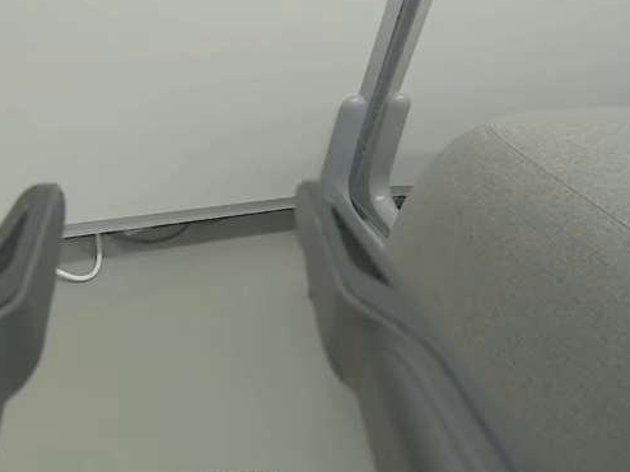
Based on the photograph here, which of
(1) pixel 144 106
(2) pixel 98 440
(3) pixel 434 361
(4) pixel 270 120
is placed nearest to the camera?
(3) pixel 434 361

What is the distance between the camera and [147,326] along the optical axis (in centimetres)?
75.1

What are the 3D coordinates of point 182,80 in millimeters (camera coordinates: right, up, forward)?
(-152, 180, 697)

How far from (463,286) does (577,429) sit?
147 millimetres

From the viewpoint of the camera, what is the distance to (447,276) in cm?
63.7

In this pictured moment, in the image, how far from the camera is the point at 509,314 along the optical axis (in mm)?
575

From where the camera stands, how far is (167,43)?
0.658 metres

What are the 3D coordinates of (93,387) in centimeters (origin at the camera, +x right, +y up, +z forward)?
(-23.8, -16.5, 66.3)

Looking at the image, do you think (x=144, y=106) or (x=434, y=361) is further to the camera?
(x=144, y=106)

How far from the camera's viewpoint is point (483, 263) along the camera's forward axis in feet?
1.965

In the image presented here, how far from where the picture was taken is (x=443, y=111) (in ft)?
3.159

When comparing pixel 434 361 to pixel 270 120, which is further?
pixel 270 120

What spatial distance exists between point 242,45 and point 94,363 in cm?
40.4

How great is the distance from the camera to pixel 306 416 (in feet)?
2.342

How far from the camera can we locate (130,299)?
77.6 cm

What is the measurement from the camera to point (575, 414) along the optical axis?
1.733 ft

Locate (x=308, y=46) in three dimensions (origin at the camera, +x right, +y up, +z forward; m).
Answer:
(-0.006, 0.236, 0.762)

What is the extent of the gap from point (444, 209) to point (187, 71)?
31.9 cm

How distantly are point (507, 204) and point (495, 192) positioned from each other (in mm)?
18

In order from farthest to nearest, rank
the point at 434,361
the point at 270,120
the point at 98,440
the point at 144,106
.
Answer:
the point at 270,120 → the point at 144,106 → the point at 98,440 → the point at 434,361

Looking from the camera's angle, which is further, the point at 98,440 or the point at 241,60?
the point at 241,60

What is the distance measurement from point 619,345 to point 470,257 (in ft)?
0.490

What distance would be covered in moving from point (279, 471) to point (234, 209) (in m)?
0.354
